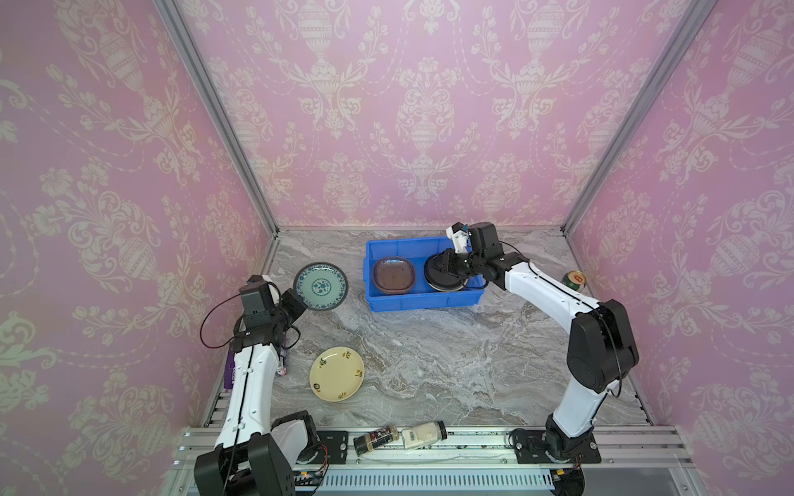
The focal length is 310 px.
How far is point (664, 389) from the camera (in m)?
0.812
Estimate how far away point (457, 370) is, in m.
0.880
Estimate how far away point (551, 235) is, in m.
1.215
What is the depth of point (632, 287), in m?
0.935
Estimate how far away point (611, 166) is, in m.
1.012
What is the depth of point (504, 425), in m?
0.789
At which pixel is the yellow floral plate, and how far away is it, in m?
(336, 373), 0.868 m
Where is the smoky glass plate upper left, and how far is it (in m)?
(391, 275), 1.059 m
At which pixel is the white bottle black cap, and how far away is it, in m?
(424, 435), 0.746 m
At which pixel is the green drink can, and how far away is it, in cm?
(577, 280), 93.8 cm
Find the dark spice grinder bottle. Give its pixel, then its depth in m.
(363, 444), 0.731 m
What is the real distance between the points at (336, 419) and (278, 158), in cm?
83.0
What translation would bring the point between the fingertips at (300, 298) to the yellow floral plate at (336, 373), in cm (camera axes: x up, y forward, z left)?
-21.5, 2.4, -9.3
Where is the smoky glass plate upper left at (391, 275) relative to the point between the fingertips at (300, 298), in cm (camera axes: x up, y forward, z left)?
5.1, 21.5, -24.1
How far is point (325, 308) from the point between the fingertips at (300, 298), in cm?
7.1
